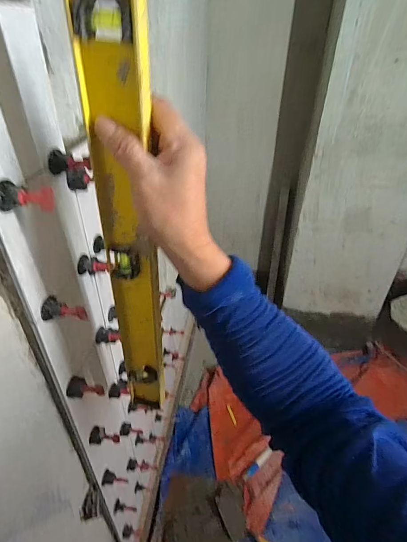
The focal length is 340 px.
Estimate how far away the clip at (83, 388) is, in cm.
50.0
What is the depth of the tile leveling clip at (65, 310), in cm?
41.5
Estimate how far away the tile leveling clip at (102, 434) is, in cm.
59.4
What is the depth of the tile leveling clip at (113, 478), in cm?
68.2
